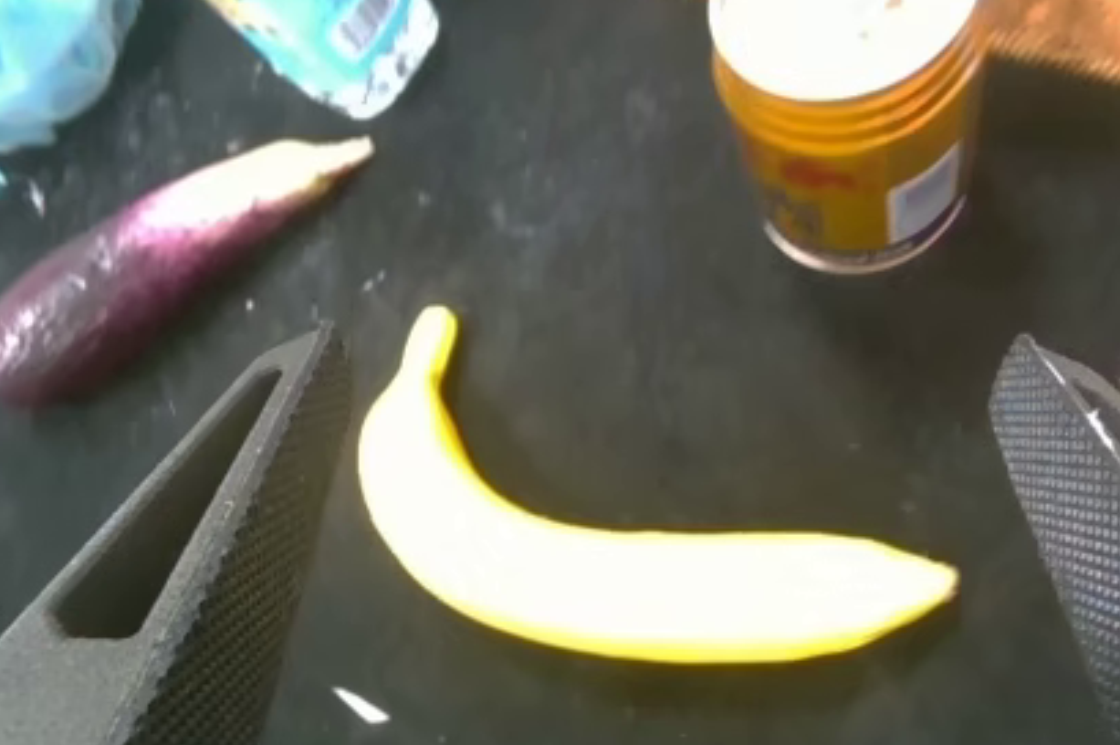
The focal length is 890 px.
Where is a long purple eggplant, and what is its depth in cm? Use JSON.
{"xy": [78, 316], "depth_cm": 32.6}
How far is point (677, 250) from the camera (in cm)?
29.3
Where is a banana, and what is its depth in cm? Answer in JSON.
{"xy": [620, 592], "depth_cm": 23.9}
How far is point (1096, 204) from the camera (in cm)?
25.4
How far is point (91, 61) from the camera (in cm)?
37.2
